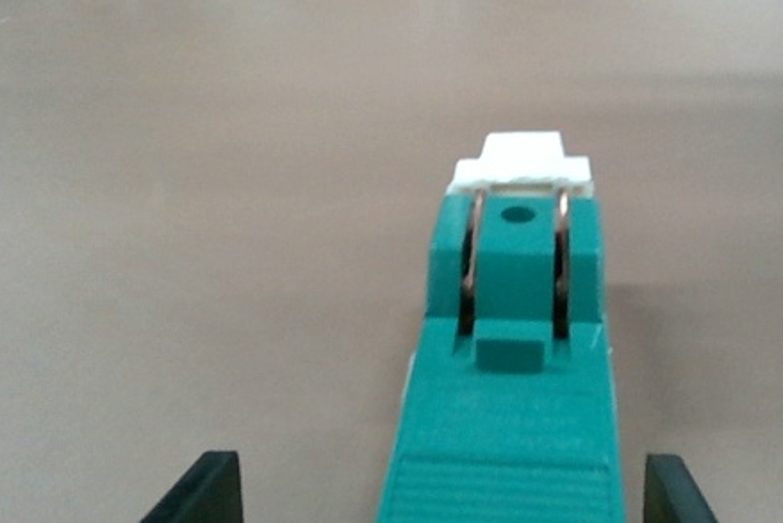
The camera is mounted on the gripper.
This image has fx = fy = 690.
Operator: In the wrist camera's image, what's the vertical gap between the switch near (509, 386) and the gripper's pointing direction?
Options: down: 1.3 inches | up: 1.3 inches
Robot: up: 1.3 inches
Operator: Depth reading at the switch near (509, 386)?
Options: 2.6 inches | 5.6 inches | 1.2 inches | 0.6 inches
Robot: 5.6 inches
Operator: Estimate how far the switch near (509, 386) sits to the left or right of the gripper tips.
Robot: right: 0.6 inches
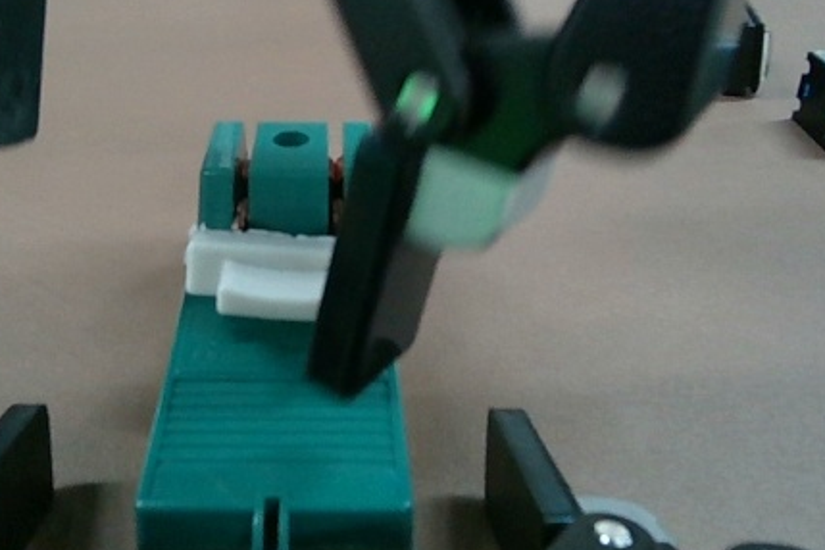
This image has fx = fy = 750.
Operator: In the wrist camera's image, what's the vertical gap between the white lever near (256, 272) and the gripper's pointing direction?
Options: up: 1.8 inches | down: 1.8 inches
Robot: up: 1.8 inches
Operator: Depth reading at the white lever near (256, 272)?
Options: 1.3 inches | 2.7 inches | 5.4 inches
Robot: 5.4 inches
